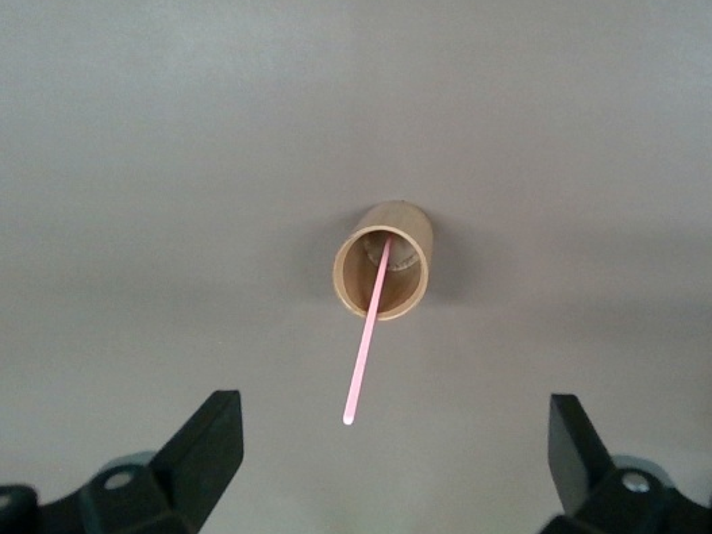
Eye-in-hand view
Operator: Depth estimate for the pink stick, please.
Robot: about 0.489 meters
Operator: What's the spacing between the jaw tips and the tan cup?
Robot: about 0.345 meters
Operator: How far do I shift left or right to line up with the pink stick?
Robot: left by 0.033 meters
